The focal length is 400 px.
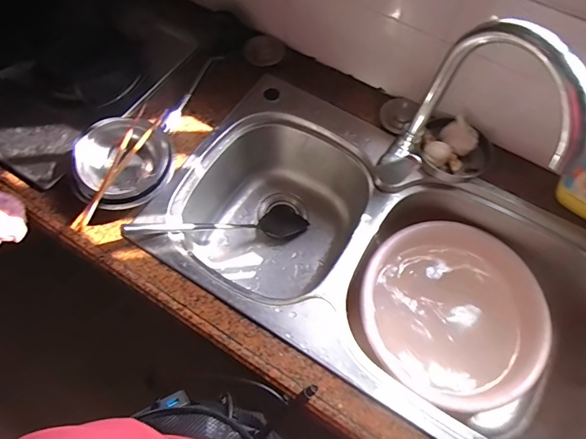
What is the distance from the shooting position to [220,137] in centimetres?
71.0

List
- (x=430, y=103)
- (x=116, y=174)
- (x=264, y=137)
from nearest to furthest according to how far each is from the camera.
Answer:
(x=430, y=103) < (x=116, y=174) < (x=264, y=137)

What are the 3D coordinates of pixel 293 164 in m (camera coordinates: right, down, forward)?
(0.001, -0.113, 0.814)

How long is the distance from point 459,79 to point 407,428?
2.008 feet

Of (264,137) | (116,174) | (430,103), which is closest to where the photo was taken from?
(430,103)

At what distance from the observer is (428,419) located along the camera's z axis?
0.55 m

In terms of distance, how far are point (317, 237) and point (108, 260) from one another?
1.306 feet

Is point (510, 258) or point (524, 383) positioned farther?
point (510, 258)

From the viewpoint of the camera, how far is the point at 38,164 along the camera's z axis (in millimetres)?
664

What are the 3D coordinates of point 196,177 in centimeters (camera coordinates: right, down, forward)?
(-16.8, -7.4, 69.3)

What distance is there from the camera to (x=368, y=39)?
964 mm

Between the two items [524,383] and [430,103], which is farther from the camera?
[524,383]

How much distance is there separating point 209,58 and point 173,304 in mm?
472

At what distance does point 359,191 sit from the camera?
0.80 m

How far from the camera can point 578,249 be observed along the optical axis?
2.188 feet

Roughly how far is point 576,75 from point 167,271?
0.56 m

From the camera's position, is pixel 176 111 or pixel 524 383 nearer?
pixel 524 383

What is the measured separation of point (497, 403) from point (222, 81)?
2.392ft

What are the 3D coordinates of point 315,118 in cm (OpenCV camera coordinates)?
(4.2, -18.8, 73.8)

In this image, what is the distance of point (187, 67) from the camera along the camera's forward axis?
2.500ft

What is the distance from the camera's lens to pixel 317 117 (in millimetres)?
738

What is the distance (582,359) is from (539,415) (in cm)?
11.7

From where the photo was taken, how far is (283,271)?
0.79 m
